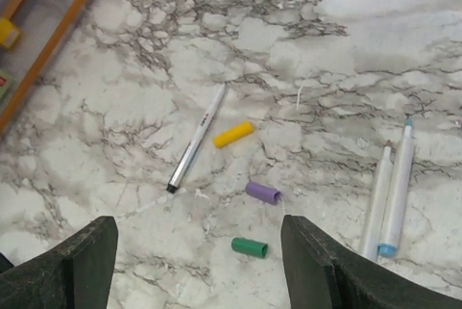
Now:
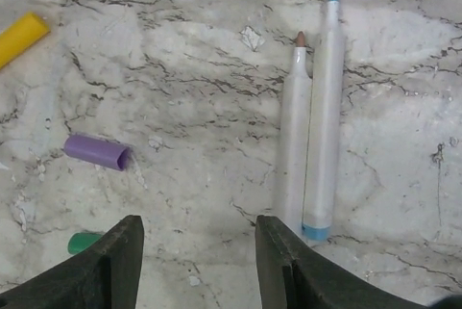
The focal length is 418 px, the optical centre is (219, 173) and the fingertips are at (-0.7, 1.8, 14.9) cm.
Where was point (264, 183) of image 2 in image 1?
[358, 220]
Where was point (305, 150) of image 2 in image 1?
[385, 202]
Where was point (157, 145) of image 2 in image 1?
[297, 193]
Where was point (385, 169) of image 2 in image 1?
[436, 220]
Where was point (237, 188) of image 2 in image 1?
[341, 222]
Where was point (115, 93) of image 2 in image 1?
[280, 164]
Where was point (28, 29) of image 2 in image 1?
[243, 128]
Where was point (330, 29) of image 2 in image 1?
[405, 138]
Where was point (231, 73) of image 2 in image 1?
[347, 159]
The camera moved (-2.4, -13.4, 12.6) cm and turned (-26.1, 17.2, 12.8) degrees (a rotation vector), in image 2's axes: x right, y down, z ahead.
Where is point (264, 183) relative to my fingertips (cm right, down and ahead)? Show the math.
Match in image 1: (358, 220)
Lens distortion: small
Without the rotation = (358, 220) rotated by (26.1, -17.2, -12.8) degrees = (216, 7)
Parallax in y = 7 - 183 = -176 px
Pixels from centre = 7 - 173 = -166 px
Depth = (focal length * move down - pixels from centre * move ahead) / parallax = (418 * (-13.4) - (-166) * 12.6) / (-176) = (-5601.2 - (-2091.6)) / (-176) = -3509.6 / (-176) = 19.9 cm
Right of the camera = (x - centre x) * depth / focal length = (264 - 219) * 19.9 / 418 = 2.1 cm
Down from the camera = (y - centre y) * depth / focal length = (183 - 173) * 19.9 / 418 = 0.5 cm
From the fingertips = (right, down, depth) - fingertips = (2.1, 0.5, 19.9) - (-0.7, 1.8, 14.9) = (2.8, -1.3, 5.0) cm
Would the fingertips close on that exact spot? no
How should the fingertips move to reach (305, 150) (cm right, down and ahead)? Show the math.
Match in image 1: (385, 202)
Lens distortion: small
Without the rotation = (385, 202) rotated by (26.1, -17.2, -12.8) degrees = (239, -17)
Parallax in y = -17 - 150 = -167 px
Pixels from centre = -17 - 173 = -190 px
Depth = (focal length * move down - pixels from centre * move ahead) / parallax = (418 * (-13.4) - (-190) * 12.6) / (-167) = (-5601.2 - (-2394)) / (-167) = -3207.2 / (-167) = 19.2 cm
Right of the camera = (x - centre x) * depth / focal length = (305 - 219) * 19.2 / 418 = 4.0 cm
Down from the camera = (y - centre y) * depth / focal length = (150 - 173) * 19.2 / 418 = -1.1 cm
From the fingertips = (right, down, depth) - fingertips = (4.0, -1.1, 19.2) - (-0.7, 1.8, 14.9) = (4.7, -2.9, 4.3) cm
Would the fingertips close on that exact spot? no
